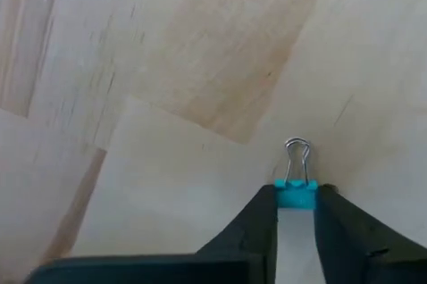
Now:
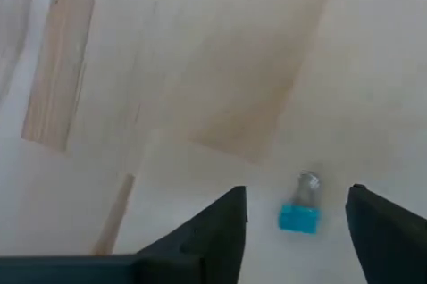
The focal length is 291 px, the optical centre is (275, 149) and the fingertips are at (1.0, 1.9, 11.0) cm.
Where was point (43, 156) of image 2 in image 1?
[0, 123]
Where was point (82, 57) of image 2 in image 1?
[50, 10]
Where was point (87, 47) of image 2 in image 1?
out of view
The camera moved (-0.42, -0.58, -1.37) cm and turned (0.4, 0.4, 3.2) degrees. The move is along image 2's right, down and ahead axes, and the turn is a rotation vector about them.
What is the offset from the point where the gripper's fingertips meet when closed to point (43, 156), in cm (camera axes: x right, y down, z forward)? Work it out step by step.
Same point in image 1: (0, 123)
Lens distortion: small
Without the rotation = (0, 123) rotated by (-0.4, -0.4, -3.2) degrees = (-5, 140)
Disparity in x = -5 - 43 = -48 px
Pixels from centre = -5 - 275 = -280 px
Depth = (focal length · move right - pixels from centre · move ahead) / disparity = (291 · (-0.42) - (-280) · (-1.37)) / (-48) = (-122.22 - 383.6) / (-48) = -505.82 / (-48) = 10.5 cm
Right of the camera = (x - centre x) · depth / focal length = (43 - 275) · 10.5 / 291 = -8.4 cm
Down from the camera = (y - centre y) · depth / focal length = (156 - 149) · 10.5 / 291 = 0.3 cm
From the fingertips = (right, down, depth) - fingertips = (-8.4, 0.3, 10.5) - (1.0, 1.9, 11.0) = (-9.4, -1.6, -0.5) cm
Between the fingers? no
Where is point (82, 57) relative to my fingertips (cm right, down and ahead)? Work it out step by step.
Same point in image 1: (50, 10)
Lens distortion: small
Without the rotation = (50, 10) rotated by (-0.4, -0.4, -3.2) degrees = (40, 25)
Disparity in x = 40 - 82 = -42 px
Pixels from centre = 40 - 275 = -235 px
Depth = (focal length · move right - pixels from centre · move ahead) / disparity = (291 · (-0.42) - (-235) · (-1.37)) / (-42) = (-122.22 - 321.95) / (-42) = -444.17 / (-42) = 10.6 cm
Right of the camera = (x - centre x) · depth / focal length = (82 - 275) · 10.6 / 291 = -7.0 cm
Down from the camera = (y - centre y) · depth / focal length = (57 - 149) · 10.6 / 291 = -3.4 cm
From the fingertips = (right, down, depth) - fingertips = (-7.0, -3.4, 10.6) - (1.0, 1.9, 11.0) = (-8.0, -5.3, -0.4) cm
Between the fingers? no
